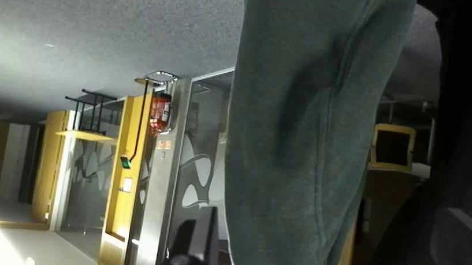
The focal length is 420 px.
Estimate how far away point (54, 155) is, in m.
7.007
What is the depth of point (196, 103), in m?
5.004
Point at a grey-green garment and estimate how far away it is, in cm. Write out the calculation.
Pixel: (329, 14)
Edges: (229, 122), (370, 141)
Span in pixels = √((370 - 229)² + (141 - 122)²) = 142 px
Physical span ≈ 8.1 cm
Distance = focal length × physical span / span in pixels = 420 × 8.1 / 142 = 24.0 cm
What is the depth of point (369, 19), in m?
0.232
